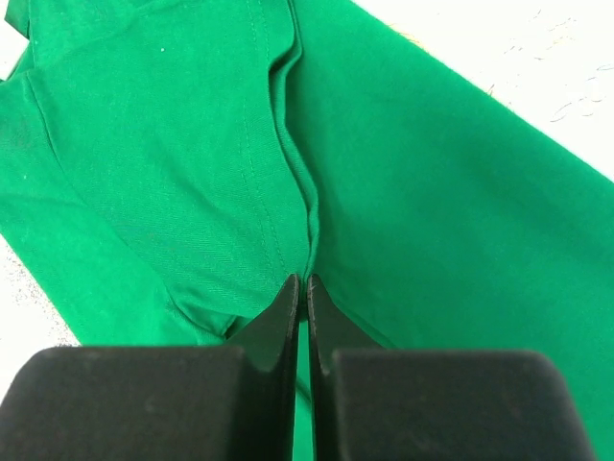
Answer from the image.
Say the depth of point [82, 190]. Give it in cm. Depth: 21 centimetres.
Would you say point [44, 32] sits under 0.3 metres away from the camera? yep
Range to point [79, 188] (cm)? That's 21 centimetres.
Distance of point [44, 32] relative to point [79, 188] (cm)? Best guess: 10 centimetres.
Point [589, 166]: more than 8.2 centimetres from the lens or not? yep
